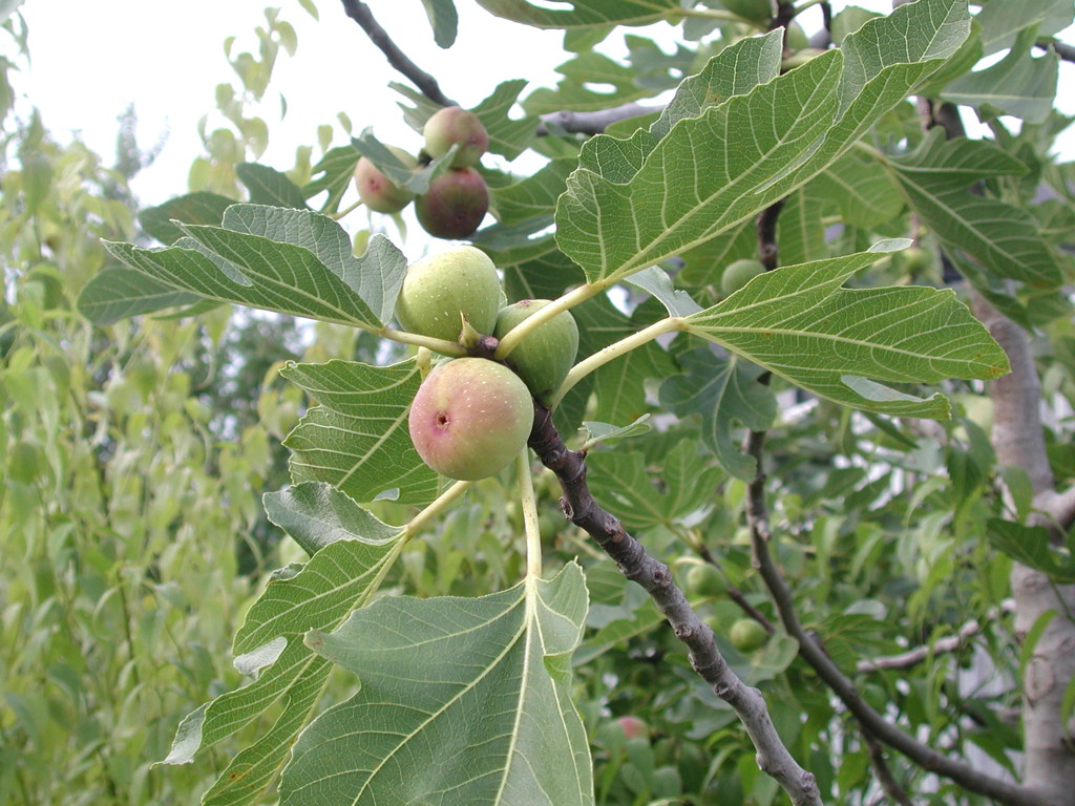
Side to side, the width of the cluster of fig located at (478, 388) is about 0.05 m.
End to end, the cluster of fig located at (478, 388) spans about 0.08 m.
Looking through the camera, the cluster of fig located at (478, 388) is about 0.46 m away.
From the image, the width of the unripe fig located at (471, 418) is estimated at 0.04 m.
